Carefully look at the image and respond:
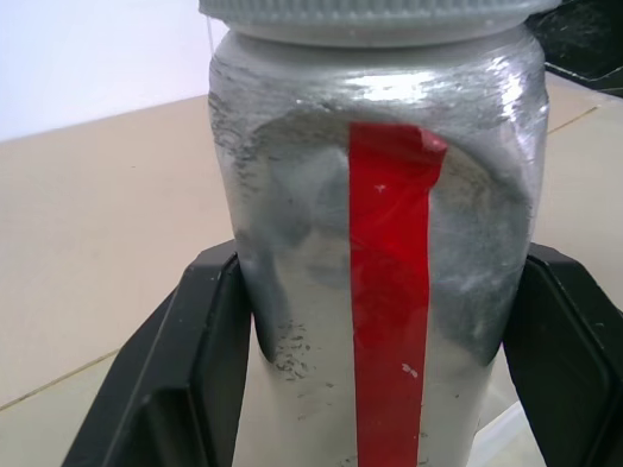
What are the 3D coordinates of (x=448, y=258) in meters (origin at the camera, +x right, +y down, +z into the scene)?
(0.019, 0.003, 0.064)

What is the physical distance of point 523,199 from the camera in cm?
6.3

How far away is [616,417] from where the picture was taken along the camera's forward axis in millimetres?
60

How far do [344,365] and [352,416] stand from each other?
0.012m

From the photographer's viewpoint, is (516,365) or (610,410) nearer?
(610,410)

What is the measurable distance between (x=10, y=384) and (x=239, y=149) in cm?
25.9

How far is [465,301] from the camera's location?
69 millimetres

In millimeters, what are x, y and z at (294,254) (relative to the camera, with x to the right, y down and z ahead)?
(-2, 3, 68)

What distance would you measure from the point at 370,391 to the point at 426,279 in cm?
2.3

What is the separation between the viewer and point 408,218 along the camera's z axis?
6.1cm

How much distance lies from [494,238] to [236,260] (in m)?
0.043

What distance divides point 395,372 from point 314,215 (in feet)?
0.097

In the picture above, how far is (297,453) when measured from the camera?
0.311 ft

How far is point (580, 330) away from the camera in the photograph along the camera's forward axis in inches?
2.52

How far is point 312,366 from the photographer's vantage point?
0.255ft

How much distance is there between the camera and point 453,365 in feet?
0.250

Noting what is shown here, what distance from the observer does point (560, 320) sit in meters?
0.068

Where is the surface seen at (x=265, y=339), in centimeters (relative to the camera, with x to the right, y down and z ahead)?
(-0.8, 1.9, 8.5)
